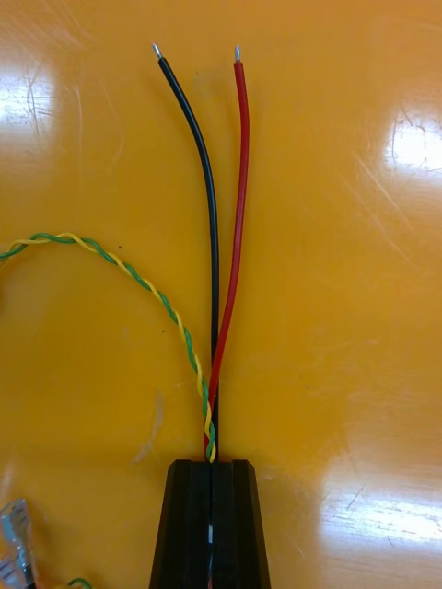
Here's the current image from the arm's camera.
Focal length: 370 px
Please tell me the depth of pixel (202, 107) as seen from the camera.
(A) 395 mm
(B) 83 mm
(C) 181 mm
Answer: (B)
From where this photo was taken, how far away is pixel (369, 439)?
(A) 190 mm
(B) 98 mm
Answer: (B)
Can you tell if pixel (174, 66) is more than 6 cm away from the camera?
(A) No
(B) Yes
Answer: (B)
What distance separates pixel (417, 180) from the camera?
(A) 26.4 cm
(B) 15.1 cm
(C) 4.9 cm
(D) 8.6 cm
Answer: (D)
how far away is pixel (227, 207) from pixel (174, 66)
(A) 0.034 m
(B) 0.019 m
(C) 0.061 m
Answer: (A)
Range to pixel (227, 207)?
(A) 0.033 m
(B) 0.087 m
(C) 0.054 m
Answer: (B)
